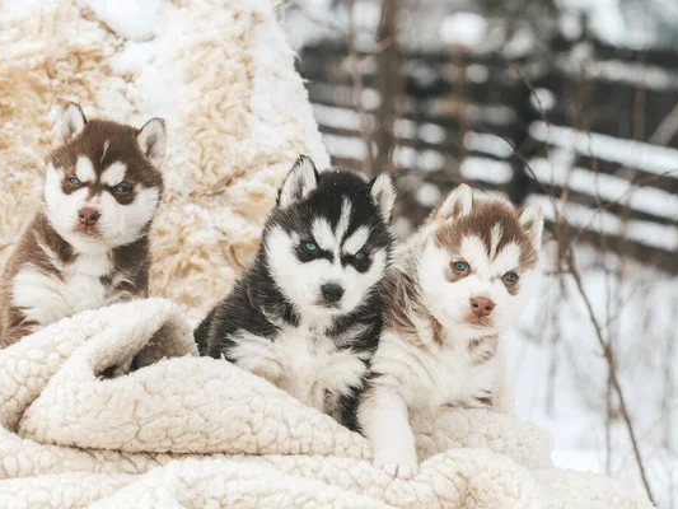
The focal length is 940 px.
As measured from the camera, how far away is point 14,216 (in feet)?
11.5

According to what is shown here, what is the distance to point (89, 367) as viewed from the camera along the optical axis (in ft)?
7.54

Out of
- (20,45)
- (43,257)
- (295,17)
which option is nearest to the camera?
(43,257)

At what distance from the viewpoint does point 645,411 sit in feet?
24.3

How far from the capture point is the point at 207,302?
3.72 m

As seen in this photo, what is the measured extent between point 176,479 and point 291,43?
251 centimetres

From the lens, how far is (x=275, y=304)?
106 inches

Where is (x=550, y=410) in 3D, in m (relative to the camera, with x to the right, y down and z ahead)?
(1.58, 1.17, 7.05)

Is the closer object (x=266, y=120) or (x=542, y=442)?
(x=542, y=442)

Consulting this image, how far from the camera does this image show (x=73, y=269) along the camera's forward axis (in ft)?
9.60

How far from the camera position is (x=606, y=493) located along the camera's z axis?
2.44 m

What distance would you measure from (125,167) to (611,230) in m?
8.19

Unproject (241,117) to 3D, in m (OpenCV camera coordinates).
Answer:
(-0.39, -0.55, 3.75)

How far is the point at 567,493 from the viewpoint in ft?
7.92

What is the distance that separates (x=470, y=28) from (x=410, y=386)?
8.12 m

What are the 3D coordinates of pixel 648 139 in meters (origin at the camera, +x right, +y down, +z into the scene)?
(3.69, -1.38, 11.25)

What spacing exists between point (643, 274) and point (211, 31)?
257 inches

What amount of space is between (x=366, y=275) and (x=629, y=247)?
7523mm

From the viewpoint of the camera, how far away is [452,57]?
35.7ft

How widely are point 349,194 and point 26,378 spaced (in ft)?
3.25

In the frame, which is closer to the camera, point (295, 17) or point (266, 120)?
point (266, 120)

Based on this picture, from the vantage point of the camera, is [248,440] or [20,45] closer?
[248,440]

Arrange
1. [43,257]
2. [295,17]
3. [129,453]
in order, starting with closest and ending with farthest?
[129,453]
[43,257]
[295,17]
